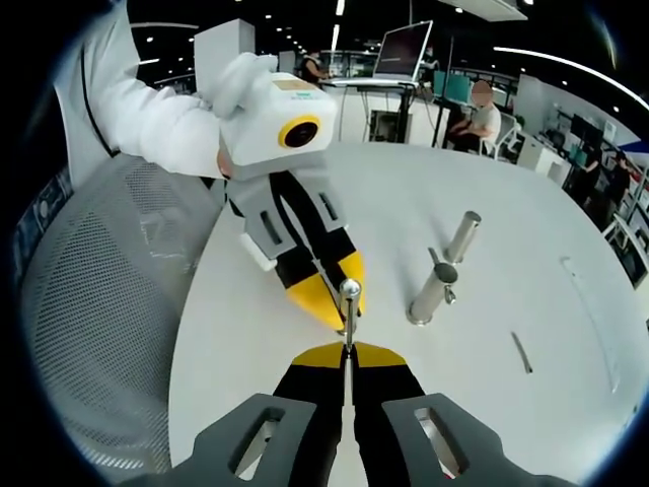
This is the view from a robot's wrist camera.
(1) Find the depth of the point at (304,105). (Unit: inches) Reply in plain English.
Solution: From where the picture was taken, the point at (304,105) is about 3.8 in away.
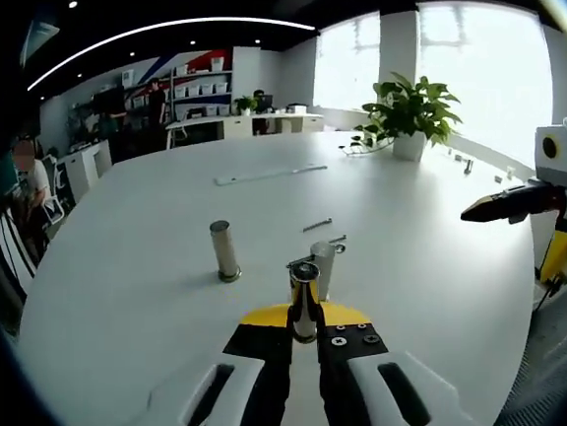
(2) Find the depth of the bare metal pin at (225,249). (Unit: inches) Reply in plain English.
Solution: From where the picture was taken, the bare metal pin at (225,249) is about 7.5 in away.
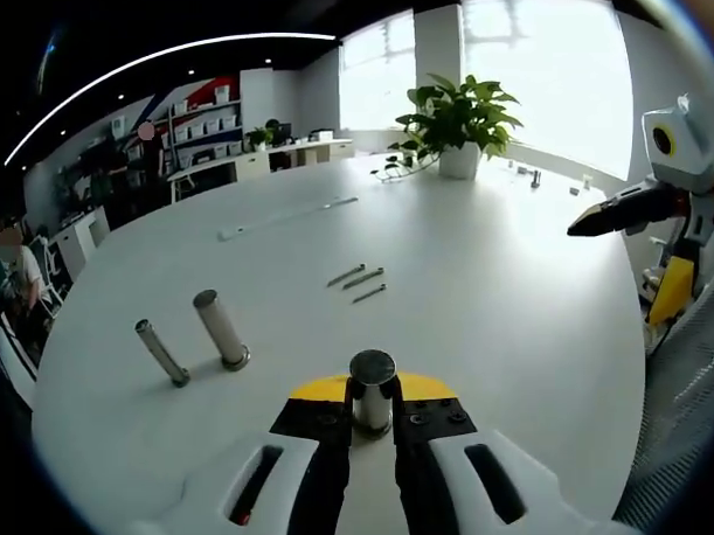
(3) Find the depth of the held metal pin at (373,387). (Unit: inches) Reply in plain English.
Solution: From where the picture was taken, the held metal pin at (373,387) is about 3.8 in away.
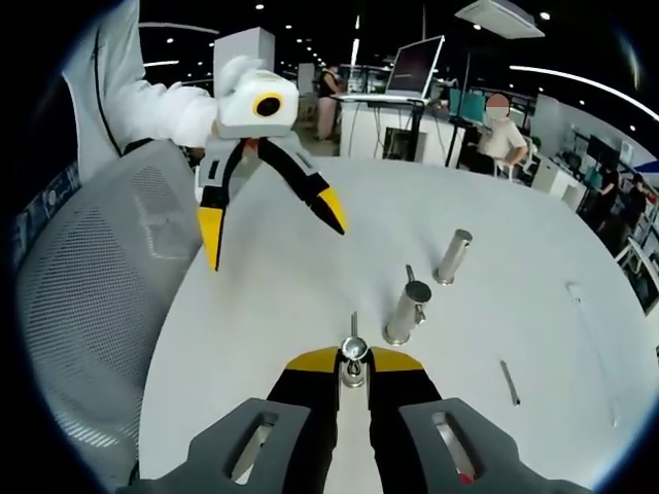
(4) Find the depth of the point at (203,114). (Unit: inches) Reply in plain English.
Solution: From where the picture was taken, the point at (203,114) is about 7.1 in away.
